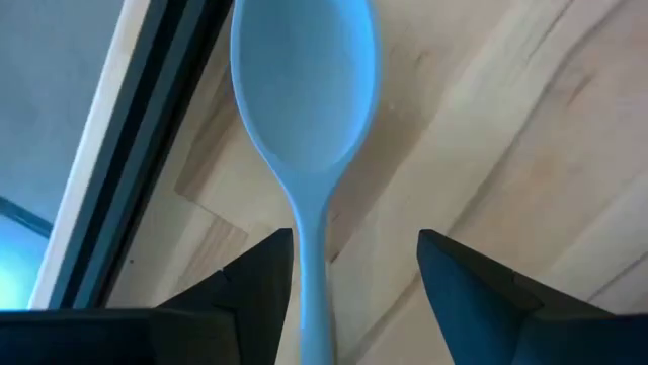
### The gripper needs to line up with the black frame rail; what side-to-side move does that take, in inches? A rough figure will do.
Left by 3 inches.

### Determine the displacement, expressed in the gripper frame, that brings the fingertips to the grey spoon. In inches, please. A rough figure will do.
Left by 1 inch, then up by 2 inches, then forward by 1 inch.

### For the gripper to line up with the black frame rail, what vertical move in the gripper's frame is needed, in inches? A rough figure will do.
Up by 1 inch.

